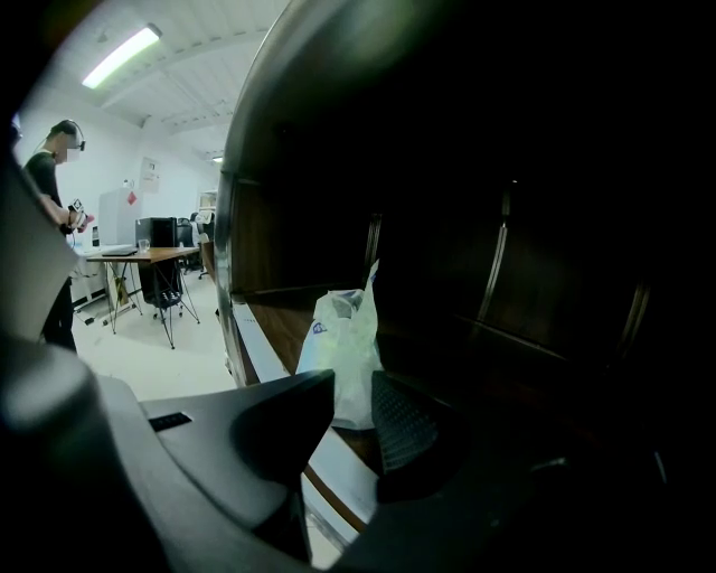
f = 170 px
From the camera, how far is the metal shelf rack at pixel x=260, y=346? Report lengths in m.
Maybe 0.169 m.
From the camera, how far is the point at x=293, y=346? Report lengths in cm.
It's roughly 17.7 cm from the lens.
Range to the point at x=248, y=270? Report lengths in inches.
About 11.9 in.
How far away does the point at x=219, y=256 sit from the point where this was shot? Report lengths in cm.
Its depth is about 25.8 cm.
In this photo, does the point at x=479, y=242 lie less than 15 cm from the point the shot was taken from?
no
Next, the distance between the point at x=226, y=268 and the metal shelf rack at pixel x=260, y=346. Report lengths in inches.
That's roughly 7.9 in.
